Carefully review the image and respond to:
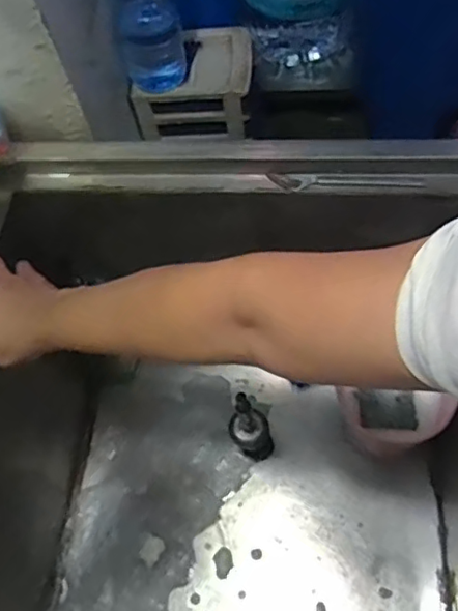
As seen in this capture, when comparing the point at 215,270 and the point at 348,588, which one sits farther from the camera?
the point at 348,588

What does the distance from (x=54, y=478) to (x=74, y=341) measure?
0.48 metres

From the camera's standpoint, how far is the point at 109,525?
89.4 cm

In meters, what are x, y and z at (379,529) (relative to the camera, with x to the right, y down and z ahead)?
(0.201, 0.293, 0.861)

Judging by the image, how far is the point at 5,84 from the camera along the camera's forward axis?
2.104 ft

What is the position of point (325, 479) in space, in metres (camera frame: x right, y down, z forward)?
(0.134, 0.236, 0.888)

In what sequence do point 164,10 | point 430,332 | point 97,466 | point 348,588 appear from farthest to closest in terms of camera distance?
point 97,466
point 348,588
point 164,10
point 430,332

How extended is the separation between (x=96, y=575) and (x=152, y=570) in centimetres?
7.3

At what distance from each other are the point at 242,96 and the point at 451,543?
2.134 ft

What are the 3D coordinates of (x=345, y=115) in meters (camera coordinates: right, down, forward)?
(0.199, -0.324, 1.024)

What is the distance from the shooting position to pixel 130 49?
77.6 cm

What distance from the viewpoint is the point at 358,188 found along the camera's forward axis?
64.5 cm

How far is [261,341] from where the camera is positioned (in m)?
0.40

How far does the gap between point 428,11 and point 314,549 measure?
2.459 feet

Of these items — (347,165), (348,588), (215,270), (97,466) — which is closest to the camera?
(215,270)

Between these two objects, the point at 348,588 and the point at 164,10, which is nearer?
the point at 164,10

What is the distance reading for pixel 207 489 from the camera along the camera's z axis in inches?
35.19

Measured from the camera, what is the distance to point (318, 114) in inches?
39.91

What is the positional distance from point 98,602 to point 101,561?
0.05 m

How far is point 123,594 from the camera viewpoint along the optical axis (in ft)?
2.82

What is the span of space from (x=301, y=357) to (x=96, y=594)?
638mm

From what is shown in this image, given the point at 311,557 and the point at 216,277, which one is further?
the point at 311,557

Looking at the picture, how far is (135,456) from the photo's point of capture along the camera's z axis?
918mm
